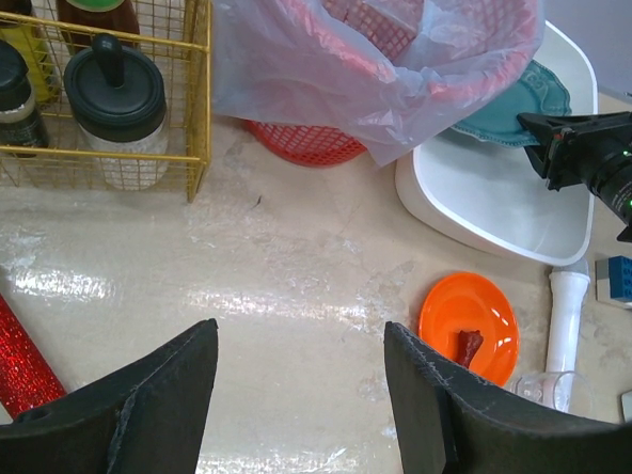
the orange plate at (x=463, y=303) separation from fingertips: 42.0 cm
lateral correction for the red glittery cylinder: left
the black-lidded jar at (x=6, y=107) lateral offset from jaws: left 20.2 cm
camera-to-red glittery cylinder distance: 31.4 cm
the black-lidded jar at (x=6, y=107) depth along approach from the jaw tips: 18.0 cm
